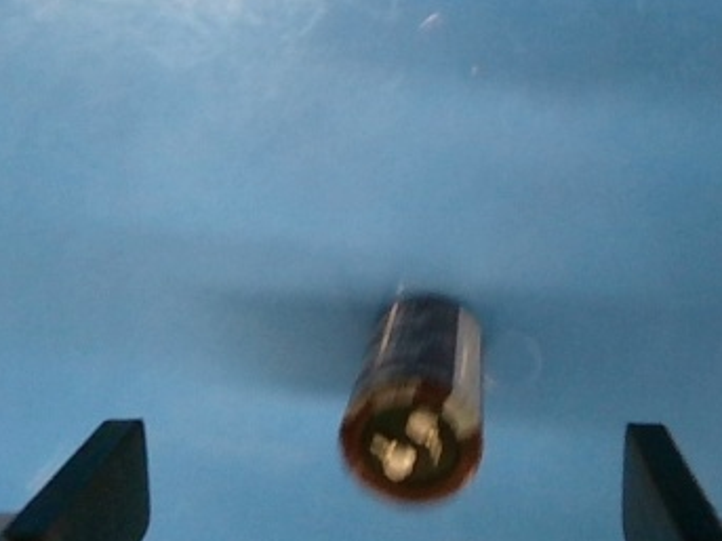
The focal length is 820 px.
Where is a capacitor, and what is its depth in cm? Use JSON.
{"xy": [415, 394], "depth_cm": 16.4}
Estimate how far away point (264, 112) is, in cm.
19.9
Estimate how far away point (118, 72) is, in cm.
19.9
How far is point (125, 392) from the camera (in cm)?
21.9
